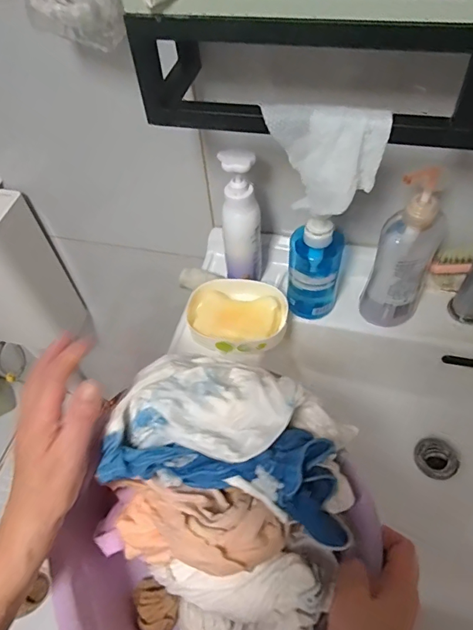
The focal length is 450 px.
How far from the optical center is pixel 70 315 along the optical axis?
3.376ft

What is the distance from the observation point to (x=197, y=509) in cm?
35.8

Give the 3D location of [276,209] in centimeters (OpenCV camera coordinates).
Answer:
(6.1, -16.1, 68.7)

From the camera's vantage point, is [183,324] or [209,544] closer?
[209,544]

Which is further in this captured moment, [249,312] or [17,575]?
[249,312]

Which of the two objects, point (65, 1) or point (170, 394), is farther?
point (65, 1)

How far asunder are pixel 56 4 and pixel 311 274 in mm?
407

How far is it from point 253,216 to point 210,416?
31.9cm

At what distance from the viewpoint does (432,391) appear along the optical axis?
0.668 m

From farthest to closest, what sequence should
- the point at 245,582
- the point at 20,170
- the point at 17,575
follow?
the point at 20,170
the point at 245,582
the point at 17,575

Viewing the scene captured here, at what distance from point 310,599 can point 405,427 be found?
0.395 metres

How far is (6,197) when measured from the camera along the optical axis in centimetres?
77.0

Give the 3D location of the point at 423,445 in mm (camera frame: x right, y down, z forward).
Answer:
(281, 196, 679)

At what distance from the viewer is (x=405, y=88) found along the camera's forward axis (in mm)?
621

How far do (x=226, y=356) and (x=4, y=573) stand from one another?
1.156 ft

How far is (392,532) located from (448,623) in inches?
14.72

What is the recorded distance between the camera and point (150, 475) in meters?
0.365

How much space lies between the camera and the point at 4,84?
2.745 feet

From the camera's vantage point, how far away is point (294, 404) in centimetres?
35.7

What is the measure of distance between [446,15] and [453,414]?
527mm

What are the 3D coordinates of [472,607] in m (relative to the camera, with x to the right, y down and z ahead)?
(0.319, 0.396, 0.612)

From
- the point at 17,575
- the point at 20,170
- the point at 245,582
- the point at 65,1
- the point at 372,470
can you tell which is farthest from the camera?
the point at 20,170

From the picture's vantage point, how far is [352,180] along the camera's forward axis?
0.434 metres
